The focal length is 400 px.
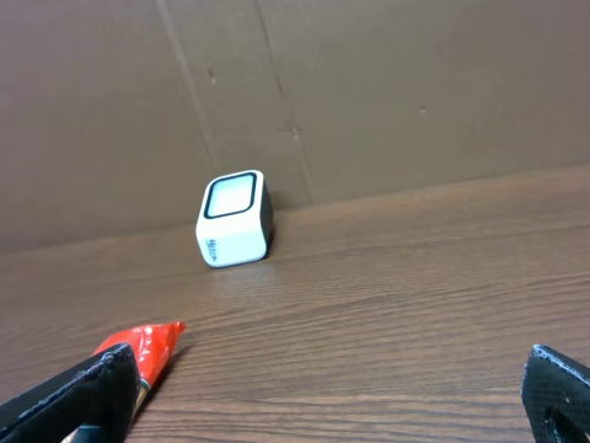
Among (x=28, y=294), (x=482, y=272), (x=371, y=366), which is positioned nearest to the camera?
(x=371, y=366)

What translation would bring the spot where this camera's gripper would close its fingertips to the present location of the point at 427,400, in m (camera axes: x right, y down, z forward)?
(0.089, 0.096, 0.189)

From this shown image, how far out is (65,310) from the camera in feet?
1.865

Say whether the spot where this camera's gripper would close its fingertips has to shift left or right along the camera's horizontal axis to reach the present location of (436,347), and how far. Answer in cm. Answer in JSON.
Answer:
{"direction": "right", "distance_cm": 11.1}

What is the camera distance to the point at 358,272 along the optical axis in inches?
17.95

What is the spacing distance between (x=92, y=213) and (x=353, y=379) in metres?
0.656

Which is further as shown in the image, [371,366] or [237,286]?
[237,286]

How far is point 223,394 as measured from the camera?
0.350m

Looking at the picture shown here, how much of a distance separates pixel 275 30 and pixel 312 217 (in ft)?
0.902

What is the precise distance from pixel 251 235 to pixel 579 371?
47.3 cm

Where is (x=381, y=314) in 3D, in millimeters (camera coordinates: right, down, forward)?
(84, 90, 380)

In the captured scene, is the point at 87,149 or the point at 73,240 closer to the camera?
the point at 87,149

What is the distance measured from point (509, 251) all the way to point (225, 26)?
1.583 feet

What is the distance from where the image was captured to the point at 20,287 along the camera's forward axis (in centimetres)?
69.0

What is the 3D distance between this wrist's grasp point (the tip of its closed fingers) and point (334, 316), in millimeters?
312

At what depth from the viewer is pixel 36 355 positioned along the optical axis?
0.490 meters

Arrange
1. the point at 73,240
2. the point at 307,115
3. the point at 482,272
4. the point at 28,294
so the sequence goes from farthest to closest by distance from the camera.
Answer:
the point at 73,240 → the point at 28,294 → the point at 307,115 → the point at 482,272

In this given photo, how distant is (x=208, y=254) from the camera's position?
21.60 inches

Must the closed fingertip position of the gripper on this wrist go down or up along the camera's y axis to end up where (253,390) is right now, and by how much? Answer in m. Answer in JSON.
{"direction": "down", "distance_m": 0.109}

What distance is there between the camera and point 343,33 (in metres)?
0.544

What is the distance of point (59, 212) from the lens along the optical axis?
811mm

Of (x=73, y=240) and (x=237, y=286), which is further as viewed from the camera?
(x=73, y=240)

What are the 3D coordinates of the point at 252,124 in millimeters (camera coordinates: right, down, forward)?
(-65, -152, 636)

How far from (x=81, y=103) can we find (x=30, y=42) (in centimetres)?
11.2

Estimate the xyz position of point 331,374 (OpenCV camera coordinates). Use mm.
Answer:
(31, 128, 333)

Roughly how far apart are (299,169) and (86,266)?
0.391m

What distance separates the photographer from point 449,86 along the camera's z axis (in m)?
0.540
